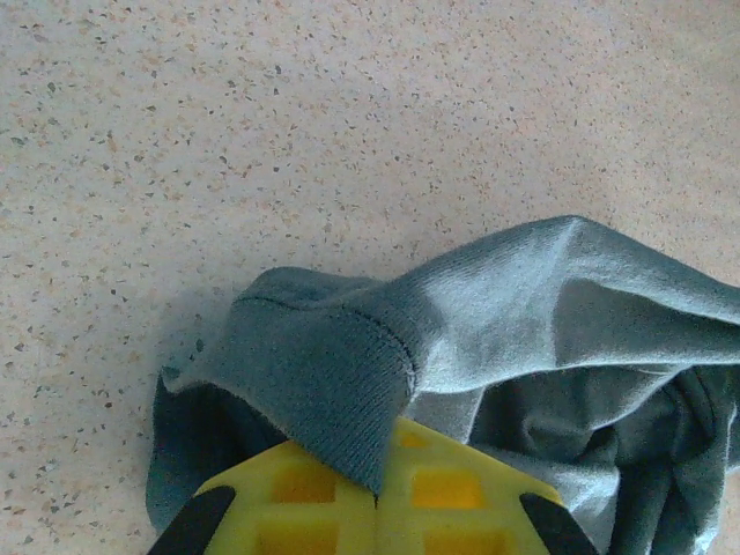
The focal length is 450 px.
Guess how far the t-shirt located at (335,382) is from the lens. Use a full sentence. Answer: The picture puts the t-shirt located at (335,382) at a depth of 79mm.
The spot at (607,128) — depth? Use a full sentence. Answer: The spot at (607,128) appears at a camera distance of 371mm.
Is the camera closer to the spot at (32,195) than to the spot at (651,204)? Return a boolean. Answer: True
